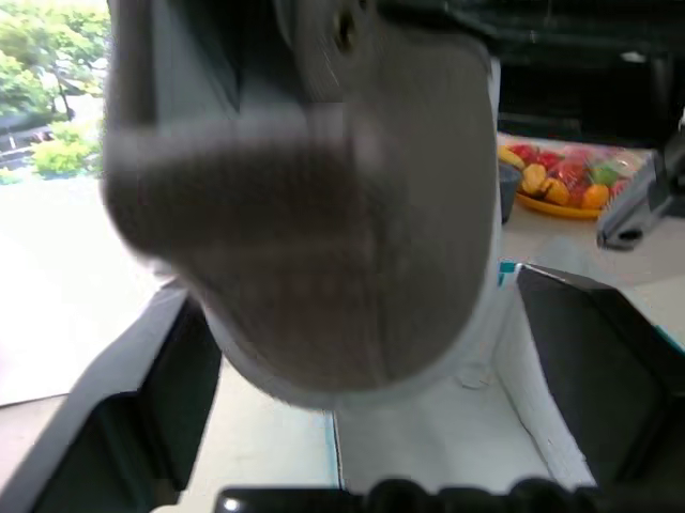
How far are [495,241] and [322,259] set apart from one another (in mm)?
33

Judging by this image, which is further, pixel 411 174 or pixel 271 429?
pixel 271 429

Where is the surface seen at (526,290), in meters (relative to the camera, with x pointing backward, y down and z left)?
(-0.103, 0.008, -0.044)

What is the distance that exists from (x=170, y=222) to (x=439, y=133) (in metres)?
0.048

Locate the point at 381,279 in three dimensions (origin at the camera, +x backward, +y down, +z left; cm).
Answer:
(-7.0, 0.4, -0.6)

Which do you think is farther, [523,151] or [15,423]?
[523,151]

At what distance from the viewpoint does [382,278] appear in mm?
70

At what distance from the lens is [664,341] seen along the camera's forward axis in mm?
67

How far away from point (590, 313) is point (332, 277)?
4.8cm

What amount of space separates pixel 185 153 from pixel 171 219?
11mm

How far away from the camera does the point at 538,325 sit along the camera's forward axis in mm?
96

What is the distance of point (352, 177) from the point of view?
0.067 metres

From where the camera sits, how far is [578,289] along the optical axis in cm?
8.1

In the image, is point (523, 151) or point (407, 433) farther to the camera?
point (523, 151)

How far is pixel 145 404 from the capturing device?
2.39 inches

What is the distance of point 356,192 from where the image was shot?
67 mm

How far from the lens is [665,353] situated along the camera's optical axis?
0.065m
